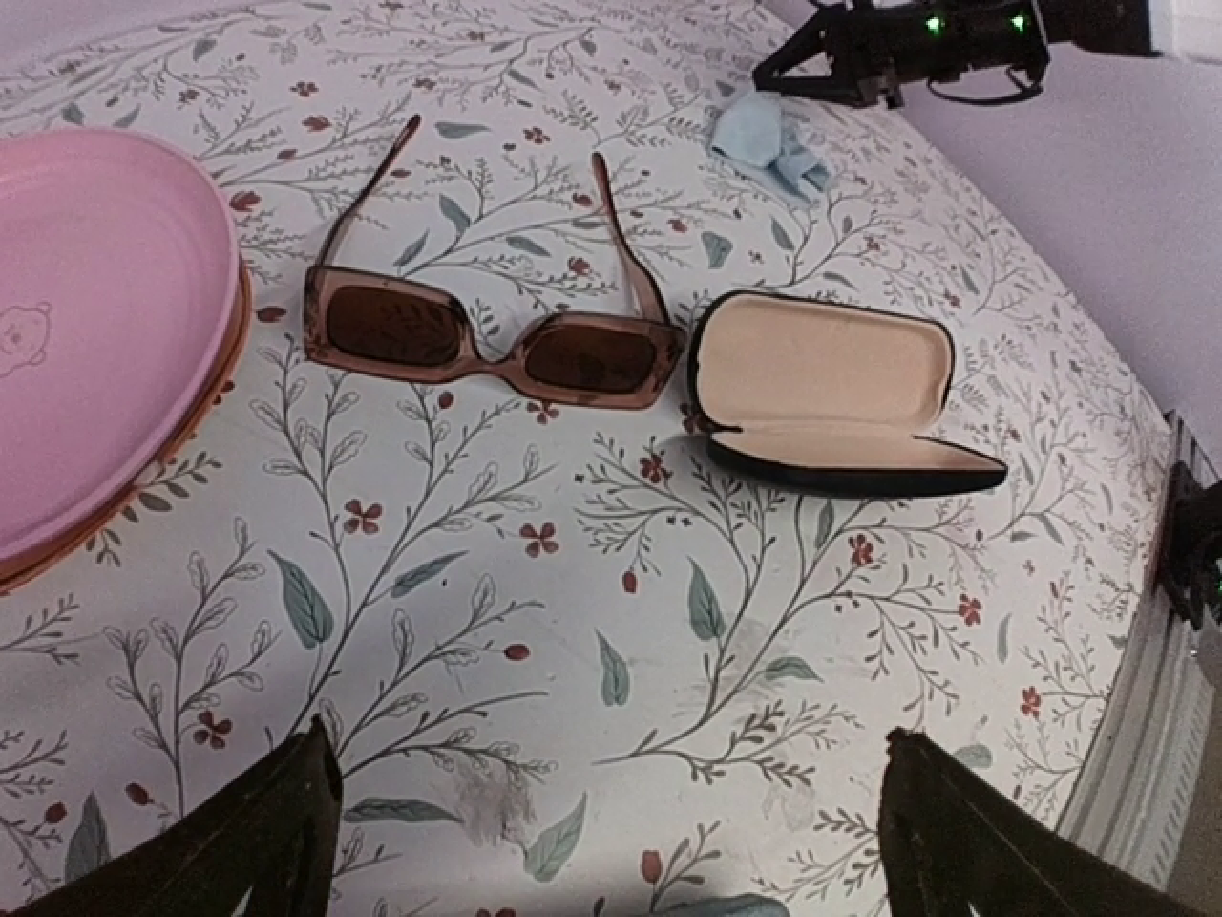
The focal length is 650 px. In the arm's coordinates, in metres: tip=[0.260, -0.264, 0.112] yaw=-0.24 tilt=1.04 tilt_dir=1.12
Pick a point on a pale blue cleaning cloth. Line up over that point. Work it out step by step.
Pale blue cleaning cloth: at (753, 138)
Spot straight below the gripper: (489, 793)
Offset right in the picture ≈ 0.139 m
Offset up in the picture ≈ 0.396 m
Picture right, in the arm's axes = (cos(yaw), sin(yaw)) = (cos(-0.24), sin(-0.24)) = (0.971, -0.238)
Picture up, in the arm's axes = (-sin(yaw), cos(yaw)) = (0.238, 0.971)
Move = offset right × picture right + offset up × picture up = 0.139 × (0.971, -0.238) + 0.396 × (0.238, 0.971) = (0.229, 0.351) m
Goal = tip + move = (0.260, -0.264) + (0.229, 0.351) = (0.489, 0.087) m
Length of the move = √(0.229² + 0.351²) = 0.419 m
Lined up before the move (within 0.02 m)? 0.419 ≥ 0.02, so no
